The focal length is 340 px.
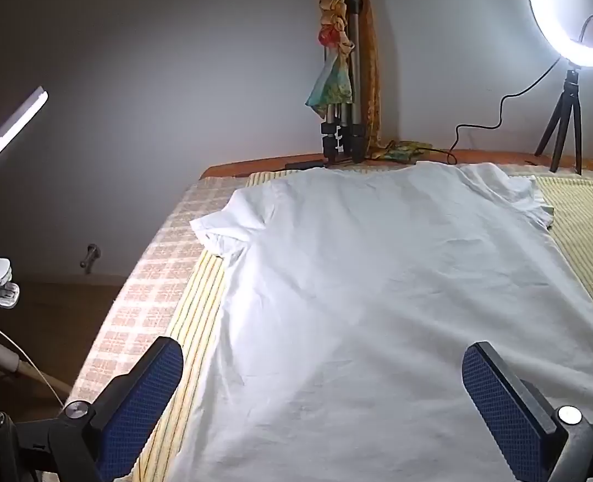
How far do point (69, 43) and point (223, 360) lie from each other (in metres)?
0.745

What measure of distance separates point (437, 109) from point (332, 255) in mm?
389

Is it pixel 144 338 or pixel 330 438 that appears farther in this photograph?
pixel 144 338

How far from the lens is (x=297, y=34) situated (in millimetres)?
510

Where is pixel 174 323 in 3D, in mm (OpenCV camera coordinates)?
(-131, 87, 338)

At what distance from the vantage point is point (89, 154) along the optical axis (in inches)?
27.51

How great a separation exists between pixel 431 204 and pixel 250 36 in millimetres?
423

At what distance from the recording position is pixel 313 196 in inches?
19.12

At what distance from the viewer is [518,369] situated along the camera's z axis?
0.223m

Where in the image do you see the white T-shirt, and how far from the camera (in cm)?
(370, 327), 28.8 cm

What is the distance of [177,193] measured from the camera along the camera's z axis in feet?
2.425

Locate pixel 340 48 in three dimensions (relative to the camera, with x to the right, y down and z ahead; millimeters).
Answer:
(64, -300, 462)

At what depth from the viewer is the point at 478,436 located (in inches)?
7.56

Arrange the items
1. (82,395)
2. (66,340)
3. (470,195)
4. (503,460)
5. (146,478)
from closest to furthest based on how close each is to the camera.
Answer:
(503,460) < (146,478) < (82,395) < (470,195) < (66,340)

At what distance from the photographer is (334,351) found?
27.5cm

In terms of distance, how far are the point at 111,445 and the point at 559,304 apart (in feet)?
1.202

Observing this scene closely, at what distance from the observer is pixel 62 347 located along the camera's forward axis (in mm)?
787

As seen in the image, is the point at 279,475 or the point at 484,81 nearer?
the point at 279,475
